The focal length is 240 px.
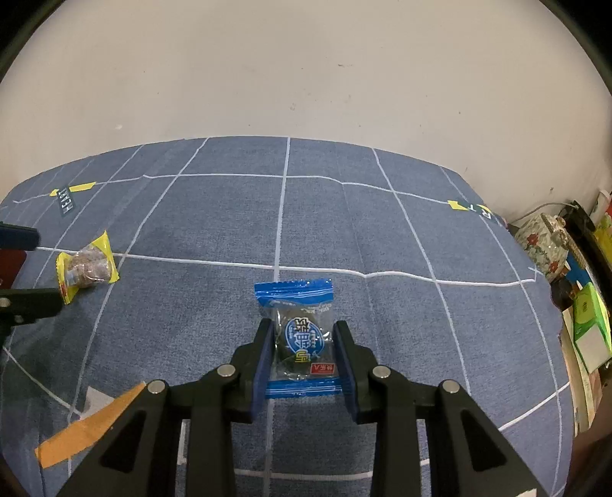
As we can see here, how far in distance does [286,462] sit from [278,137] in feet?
1.190

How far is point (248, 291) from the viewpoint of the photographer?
143 millimetres

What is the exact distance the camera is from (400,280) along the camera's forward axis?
160 millimetres

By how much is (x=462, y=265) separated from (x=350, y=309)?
12.6 cm

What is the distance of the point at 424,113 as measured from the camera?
26.6 cm

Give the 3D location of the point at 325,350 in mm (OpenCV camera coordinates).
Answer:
(11, 40, 103)

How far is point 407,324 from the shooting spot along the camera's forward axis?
137mm

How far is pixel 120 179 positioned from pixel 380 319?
332mm

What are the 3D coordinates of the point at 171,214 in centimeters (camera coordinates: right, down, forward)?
(-11.6, -4.5, 18.5)

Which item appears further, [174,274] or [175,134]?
[175,134]

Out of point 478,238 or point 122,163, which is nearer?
point 478,238

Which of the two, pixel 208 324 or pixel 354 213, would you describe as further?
pixel 354 213

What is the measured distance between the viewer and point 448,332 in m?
0.134

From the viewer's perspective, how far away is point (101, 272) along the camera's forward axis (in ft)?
0.415

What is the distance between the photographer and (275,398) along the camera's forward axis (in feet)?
0.334

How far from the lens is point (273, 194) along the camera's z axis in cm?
21.3

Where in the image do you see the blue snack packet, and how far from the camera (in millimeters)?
(302,337), 104 millimeters

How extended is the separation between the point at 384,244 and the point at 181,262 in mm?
156
